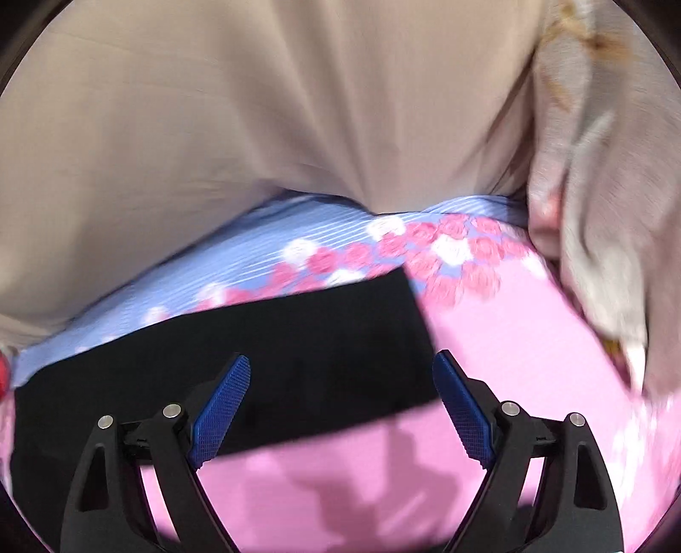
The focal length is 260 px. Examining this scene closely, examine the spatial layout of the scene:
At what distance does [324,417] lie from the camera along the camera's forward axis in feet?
0.551

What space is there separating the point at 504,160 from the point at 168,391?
0.423 m

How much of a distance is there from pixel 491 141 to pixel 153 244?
15.78 inches

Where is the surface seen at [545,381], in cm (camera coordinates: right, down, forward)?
(15.5, 7.2, 14.6)

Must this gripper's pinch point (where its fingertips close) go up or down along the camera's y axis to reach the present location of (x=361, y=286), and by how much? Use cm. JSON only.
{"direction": "up", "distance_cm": 3.6}

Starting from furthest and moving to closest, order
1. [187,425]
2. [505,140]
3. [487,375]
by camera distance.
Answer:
[505,140] > [487,375] > [187,425]

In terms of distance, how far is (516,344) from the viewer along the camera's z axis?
17.1 cm

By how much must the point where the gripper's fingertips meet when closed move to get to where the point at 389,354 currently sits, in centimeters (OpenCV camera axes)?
(3.5, 1.4, 6.2)

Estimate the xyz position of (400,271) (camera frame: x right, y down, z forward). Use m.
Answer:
(0.055, -0.014, 0.239)

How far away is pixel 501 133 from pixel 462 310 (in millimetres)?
201

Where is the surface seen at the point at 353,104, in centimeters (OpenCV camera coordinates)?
(1.0, -15.2, 18.1)

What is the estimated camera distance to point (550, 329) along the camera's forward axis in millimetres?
171

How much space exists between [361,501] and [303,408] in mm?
80

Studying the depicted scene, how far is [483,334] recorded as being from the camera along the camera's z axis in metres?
0.183

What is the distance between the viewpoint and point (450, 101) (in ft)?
0.603

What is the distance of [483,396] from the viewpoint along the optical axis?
7.5cm

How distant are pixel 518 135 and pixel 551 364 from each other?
0.753 ft

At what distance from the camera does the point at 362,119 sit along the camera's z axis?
0.194 meters

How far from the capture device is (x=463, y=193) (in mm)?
284

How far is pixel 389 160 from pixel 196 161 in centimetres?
18.2

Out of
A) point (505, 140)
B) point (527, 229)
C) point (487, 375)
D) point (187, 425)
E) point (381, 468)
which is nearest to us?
point (187, 425)

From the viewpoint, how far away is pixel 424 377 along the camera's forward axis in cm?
17.4

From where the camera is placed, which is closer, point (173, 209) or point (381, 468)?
point (381, 468)

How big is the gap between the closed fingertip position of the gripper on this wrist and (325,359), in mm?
70

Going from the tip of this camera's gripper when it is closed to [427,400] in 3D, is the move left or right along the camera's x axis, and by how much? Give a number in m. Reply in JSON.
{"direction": "right", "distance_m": 0.058}

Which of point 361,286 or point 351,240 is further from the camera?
point 351,240

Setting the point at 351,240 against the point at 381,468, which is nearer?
the point at 381,468
